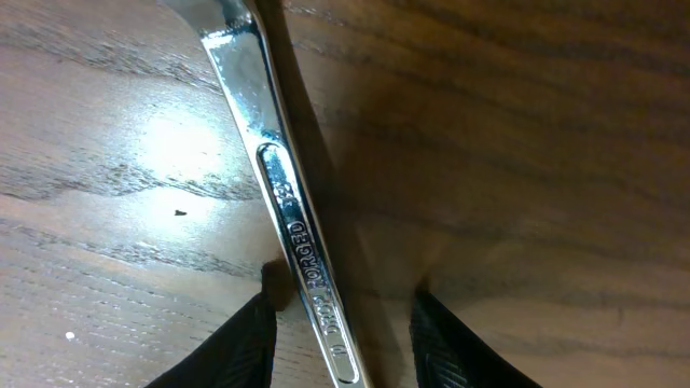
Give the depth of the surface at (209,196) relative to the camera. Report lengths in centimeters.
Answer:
8.1
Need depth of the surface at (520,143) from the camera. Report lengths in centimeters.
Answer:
7.0
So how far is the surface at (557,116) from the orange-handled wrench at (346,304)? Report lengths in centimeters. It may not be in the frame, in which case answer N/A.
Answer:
N/A
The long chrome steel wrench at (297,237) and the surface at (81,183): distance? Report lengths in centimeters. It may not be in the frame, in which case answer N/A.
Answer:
5.2
